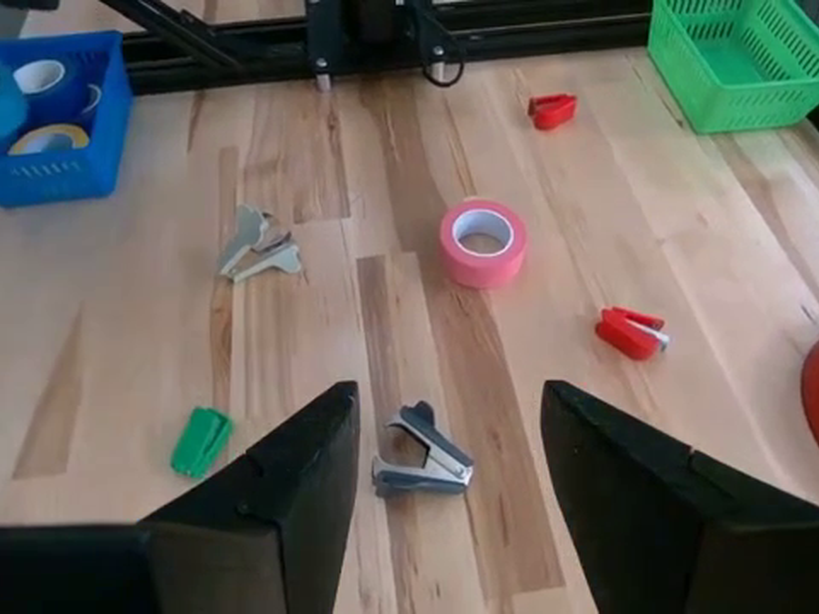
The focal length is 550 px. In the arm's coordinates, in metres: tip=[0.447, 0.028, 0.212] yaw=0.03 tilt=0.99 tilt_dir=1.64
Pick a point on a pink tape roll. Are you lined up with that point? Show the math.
Pink tape roll: pixel (483, 239)
Going straight down, the gripper lands at: (450, 592)
Offset right in the picture ≈ 0.034 m
Offset up in the picture ≈ 0.235 m
Picture right, in the arm's axes = (cos(yaw), sin(yaw)) = (cos(0.03), sin(0.03)) = (1.000, 0.030)
Picture up, in the arm's axes = (-sin(yaw), cos(yaw)) = (-0.030, 1.000)
Move = offset right * picture right + offset up * picture up = 0.034 * (1.000, 0.030) + 0.235 * (-0.030, 1.000) = (0.027, 0.236) m
Goal = tip + move = (0.447, 0.028) + (0.027, 0.236) = (0.474, 0.264) m
Length of the move = sqrt(0.027^2 + 0.236^2) = 0.238 m
Lined up (within 0.02 m)? 0.238 >= 0.02, so no
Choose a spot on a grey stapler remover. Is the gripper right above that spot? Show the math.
Grey stapler remover: pixel (437, 480)
Going straight down, the gripper lands at: (450, 592)
Offset right in the picture ≈ -0.004 m
Offset up in the picture ≈ 0.053 m
Picture right, in the arm's axes = (cos(yaw), sin(yaw)) = (cos(0.03), sin(0.03)) = (1.000, 0.030)
Picture up, in the arm's axes = (-sin(yaw), cos(yaw)) = (-0.030, 1.000)
Move = offset right * picture right + offset up * picture up = -0.004 * (1.000, 0.030) + 0.053 * (-0.030, 1.000) = (-0.006, 0.053) m
Goal = tip + move = (0.447, 0.028) + (-0.006, 0.053) = (0.441, 0.081) m
Length of the move = sqrt((-0.006)^2 + 0.053^2) = 0.053 m
Lined up (within 0.02 m)? 0.053 >= 0.02, so no
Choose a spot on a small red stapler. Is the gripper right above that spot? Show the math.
Small red stapler: pixel (632, 330)
Going straight down, the gripper lands at: (450, 592)
Offset right in the picture ≈ 0.122 m
Offset up in the picture ≈ 0.148 m
Picture right, in the arm's axes = (cos(yaw), sin(yaw)) = (cos(0.03), sin(0.03)) = (1.000, 0.030)
Picture up, in the arm's axes = (-sin(yaw), cos(yaw)) = (-0.030, 1.000)
Move = offset right * picture right + offset up * picture up = 0.122 * (1.000, 0.030) + 0.148 * (-0.030, 1.000) = (0.118, 0.152) m
Goal = tip + move = (0.447, 0.028) + (0.118, 0.152) = (0.565, 0.180) m
Length of the move = sqrt(0.118^2 + 0.152^2) = 0.192 m
Lined up (within 0.02 m)? 0.192 >= 0.02, so no
